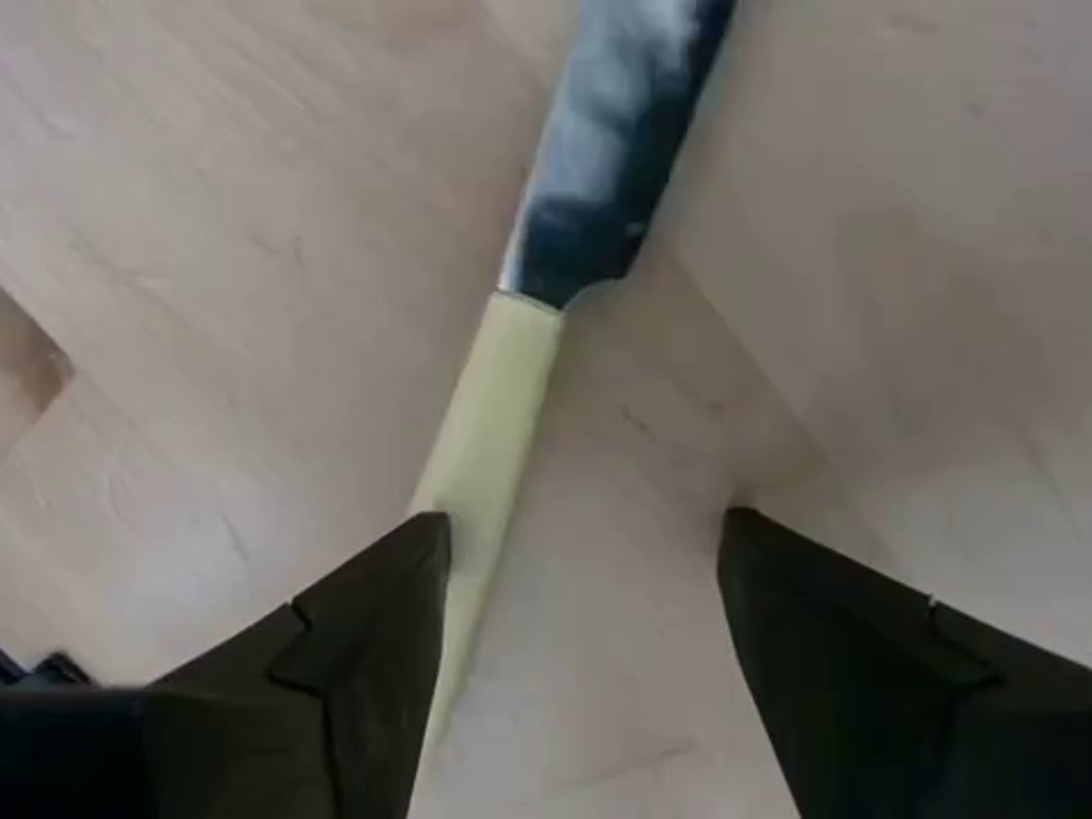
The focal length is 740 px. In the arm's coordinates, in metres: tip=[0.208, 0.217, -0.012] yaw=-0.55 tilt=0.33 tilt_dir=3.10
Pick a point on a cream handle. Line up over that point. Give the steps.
Cream handle: pixel (476, 456)
Where the gripper would land: (579, 541)
Offset right in the image ≈ -0.014 m
Offset up in the image ≈ 0.016 m
Image right, in the arm's axes = (cos(yaw), sin(yaw)) = (cos(-0.55), sin(-0.55)) = (0.853, -0.523)
Image up, in the arm's axes = (-sin(yaw), cos(yaw)) = (0.523, 0.853)
Move = offset right * image right + offset up * image up = -0.014 * (0.853, -0.523) + 0.016 * (0.523, 0.853) = (-0.004, 0.021) m
Goal = tip + move = (0.208, 0.217) + (-0.004, 0.021) = (0.204, 0.238) m
Distance to move = sqrt((-0.004)^2 + 0.021^2) = 0.021 m
Lined up before moving (within 0.02 m)? 0.021 >= 0.02, so no
